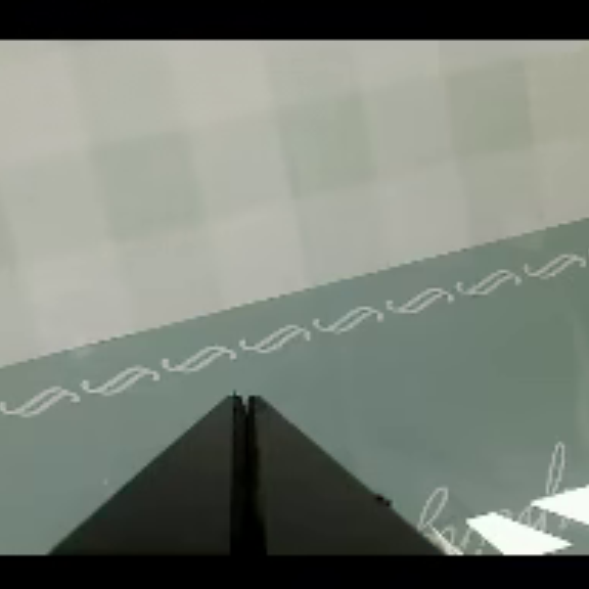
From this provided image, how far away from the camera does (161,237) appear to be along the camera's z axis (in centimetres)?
30.7

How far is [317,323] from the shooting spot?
13.02 inches

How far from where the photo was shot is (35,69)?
286 mm

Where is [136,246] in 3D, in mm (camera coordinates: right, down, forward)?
(-66, -20, 305)

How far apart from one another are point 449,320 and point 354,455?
0.077 m

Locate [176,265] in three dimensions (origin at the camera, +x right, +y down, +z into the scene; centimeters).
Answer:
(-5.0, -1.2, 31.1)

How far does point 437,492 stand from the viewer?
0.357m

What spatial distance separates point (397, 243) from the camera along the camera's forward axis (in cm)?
33.6

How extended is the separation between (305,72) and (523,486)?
0.737 ft

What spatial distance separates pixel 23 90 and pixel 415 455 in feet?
0.775

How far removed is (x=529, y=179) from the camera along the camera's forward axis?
0.349 meters

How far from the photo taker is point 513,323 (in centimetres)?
35.6

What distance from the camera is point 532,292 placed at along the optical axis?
35.7 cm

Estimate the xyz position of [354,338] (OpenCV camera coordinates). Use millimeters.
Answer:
(27, 20, 336)

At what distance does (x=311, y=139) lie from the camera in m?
0.318

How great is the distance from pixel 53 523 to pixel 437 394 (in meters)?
0.183

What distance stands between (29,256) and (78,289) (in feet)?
0.078

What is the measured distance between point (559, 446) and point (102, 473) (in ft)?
0.729
